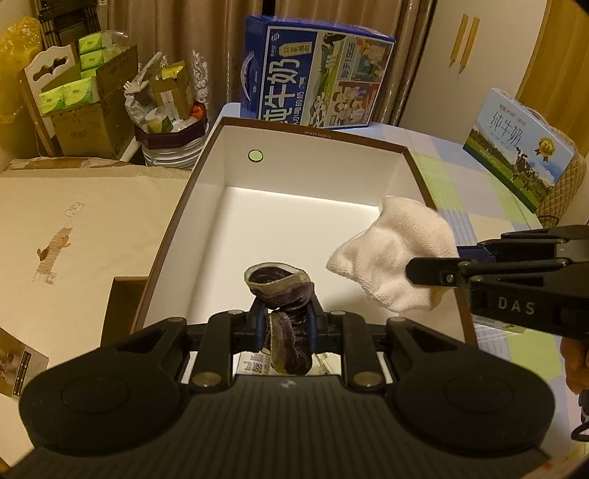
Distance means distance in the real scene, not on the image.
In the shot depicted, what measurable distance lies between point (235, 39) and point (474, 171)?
48.72 inches

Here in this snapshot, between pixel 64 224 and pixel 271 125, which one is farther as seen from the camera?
pixel 64 224

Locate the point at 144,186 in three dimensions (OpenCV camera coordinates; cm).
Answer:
(-44.9, -14.3, 76.3)

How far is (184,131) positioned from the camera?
2.951 ft

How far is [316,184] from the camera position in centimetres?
38.0

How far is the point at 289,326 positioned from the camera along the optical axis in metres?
0.12

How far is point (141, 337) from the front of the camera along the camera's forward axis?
7.6cm

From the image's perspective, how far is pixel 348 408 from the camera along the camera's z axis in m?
0.05

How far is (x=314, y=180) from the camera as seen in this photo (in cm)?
37.4

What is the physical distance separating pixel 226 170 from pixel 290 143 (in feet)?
0.33

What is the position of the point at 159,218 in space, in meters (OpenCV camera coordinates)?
(-0.352, -0.038, 0.696)

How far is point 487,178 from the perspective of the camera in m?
0.54

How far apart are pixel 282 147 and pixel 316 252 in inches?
5.48

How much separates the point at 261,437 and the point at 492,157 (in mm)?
763

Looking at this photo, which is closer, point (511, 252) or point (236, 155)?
point (511, 252)

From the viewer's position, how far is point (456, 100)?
0.82m

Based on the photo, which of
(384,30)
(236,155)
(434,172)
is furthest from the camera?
(384,30)

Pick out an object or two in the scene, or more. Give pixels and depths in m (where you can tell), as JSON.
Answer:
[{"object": "large open box", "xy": [206, 206]}, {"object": "blue milk carton", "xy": [313, 74], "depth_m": 0.419}, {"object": "dark purple sock", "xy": [283, 290], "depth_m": 0.117}]
